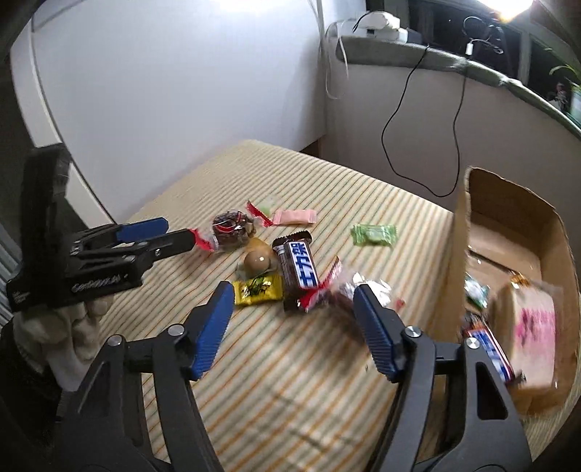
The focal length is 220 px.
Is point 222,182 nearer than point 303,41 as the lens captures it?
Yes

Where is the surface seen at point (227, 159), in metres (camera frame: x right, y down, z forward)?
(-0.111, -0.121, 0.364)

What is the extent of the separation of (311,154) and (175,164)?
18.77 inches

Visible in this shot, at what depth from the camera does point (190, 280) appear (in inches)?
8.41

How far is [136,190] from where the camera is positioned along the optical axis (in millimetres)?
307

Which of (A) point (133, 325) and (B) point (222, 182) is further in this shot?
(B) point (222, 182)

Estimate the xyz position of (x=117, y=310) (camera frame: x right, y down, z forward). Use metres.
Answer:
(-0.205, 0.096, 0.190)

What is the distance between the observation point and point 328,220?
9.73 inches

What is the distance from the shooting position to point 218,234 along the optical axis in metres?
0.22

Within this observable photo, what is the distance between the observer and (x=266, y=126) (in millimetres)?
475

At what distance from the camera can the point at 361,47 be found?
1.291 feet

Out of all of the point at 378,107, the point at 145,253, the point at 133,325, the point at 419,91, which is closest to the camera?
the point at 145,253

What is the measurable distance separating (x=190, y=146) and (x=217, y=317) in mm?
360

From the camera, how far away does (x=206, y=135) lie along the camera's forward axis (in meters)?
0.37

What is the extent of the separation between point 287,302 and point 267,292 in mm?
23

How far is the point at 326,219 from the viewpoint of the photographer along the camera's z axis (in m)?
0.25

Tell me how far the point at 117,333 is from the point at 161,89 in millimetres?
348

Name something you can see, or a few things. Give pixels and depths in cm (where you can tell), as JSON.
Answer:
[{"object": "small red-edged bag", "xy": [323, 289], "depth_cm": 17.0}, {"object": "yellow packet", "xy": [259, 289], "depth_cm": 19.4}, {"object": "pale pink-printed pack", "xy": [534, 327]}, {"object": "red-sealed bag", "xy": [231, 227], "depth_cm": 22.2}]
